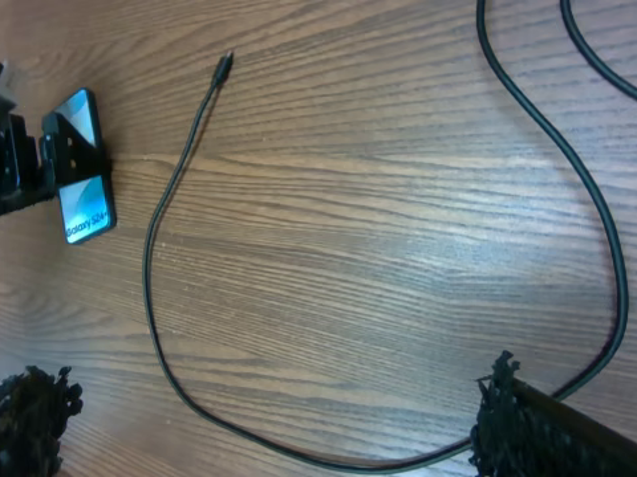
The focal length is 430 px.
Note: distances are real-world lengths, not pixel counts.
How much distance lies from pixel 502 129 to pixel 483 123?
0.011 m

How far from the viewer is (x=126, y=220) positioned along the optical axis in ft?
1.353

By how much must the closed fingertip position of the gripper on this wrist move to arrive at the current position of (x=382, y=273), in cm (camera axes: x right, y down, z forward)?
(5.4, -1.0, 21.2)

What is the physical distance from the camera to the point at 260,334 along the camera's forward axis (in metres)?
0.345

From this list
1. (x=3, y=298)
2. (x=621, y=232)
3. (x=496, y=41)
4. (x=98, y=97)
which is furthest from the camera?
(x=3, y=298)

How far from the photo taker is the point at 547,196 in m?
0.268

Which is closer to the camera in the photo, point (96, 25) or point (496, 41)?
point (496, 41)

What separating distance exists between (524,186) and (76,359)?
0.448m

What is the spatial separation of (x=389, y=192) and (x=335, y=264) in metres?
0.065

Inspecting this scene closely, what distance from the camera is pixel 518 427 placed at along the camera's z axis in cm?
8.5

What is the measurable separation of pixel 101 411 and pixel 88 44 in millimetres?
393

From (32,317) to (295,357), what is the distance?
34.7cm

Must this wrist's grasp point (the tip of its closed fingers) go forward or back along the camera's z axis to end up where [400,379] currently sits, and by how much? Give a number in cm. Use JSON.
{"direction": "forward", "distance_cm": 20.4}

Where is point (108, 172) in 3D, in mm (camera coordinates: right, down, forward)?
(-216, -67, 422)

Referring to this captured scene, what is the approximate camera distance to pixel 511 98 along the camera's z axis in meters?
0.277

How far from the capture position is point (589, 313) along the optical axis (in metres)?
0.257

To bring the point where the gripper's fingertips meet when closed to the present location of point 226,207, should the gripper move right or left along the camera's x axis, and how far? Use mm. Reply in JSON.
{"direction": "left", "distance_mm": 70}

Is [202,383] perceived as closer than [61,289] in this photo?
Yes

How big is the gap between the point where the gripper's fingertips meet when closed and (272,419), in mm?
267

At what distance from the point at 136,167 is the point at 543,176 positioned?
345 mm

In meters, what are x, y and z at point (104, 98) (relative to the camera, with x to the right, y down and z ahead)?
(-0.226, -0.148, 0.433)

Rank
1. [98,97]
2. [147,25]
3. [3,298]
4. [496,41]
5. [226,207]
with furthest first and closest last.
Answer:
[3,298] → [98,97] → [147,25] → [226,207] → [496,41]

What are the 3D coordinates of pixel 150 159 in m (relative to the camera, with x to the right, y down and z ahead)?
(-0.162, -0.076, 0.401)

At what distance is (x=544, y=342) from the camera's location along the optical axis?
0.266 metres

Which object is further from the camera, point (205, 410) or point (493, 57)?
point (205, 410)

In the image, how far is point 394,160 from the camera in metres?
0.305

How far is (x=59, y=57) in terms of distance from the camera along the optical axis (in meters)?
0.468
